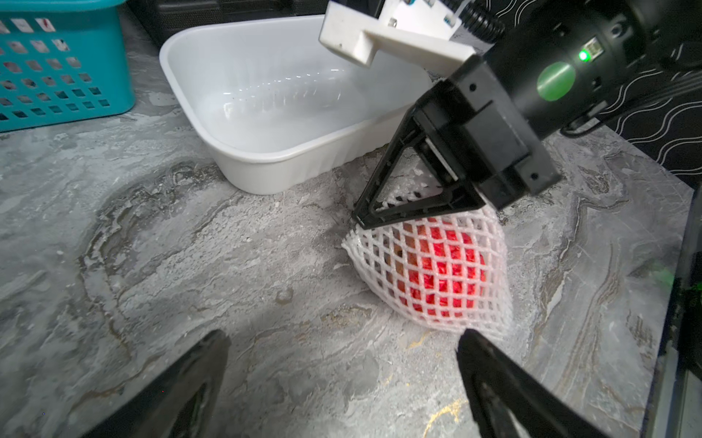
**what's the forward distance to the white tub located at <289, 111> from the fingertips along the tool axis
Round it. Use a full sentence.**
The approach depth from the fingertips to the white tub located at <289, 111> is about 24 centimetres.

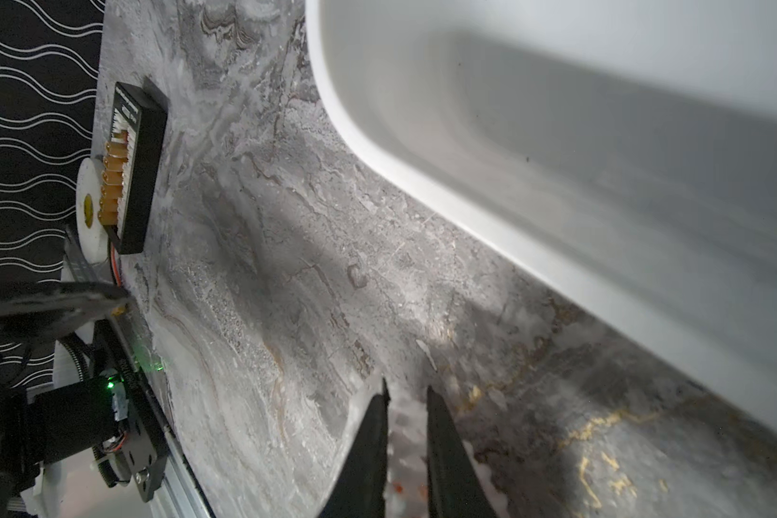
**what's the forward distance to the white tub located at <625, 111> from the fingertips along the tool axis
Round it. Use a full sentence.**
The approach depth from the fingertips to the white tub located at <625, 111> is about 4 centimetres.

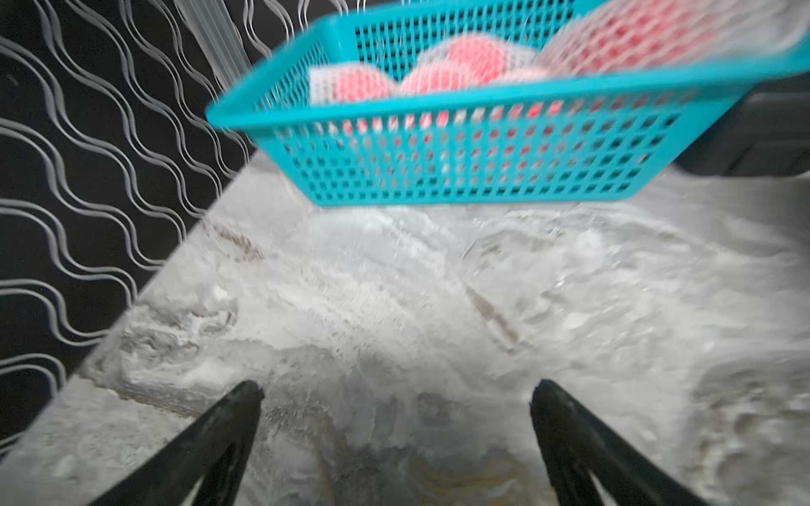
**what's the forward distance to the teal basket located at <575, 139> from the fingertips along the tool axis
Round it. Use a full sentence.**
The approach depth from the fingertips to the teal basket located at <575, 139> is about 13 centimetres.

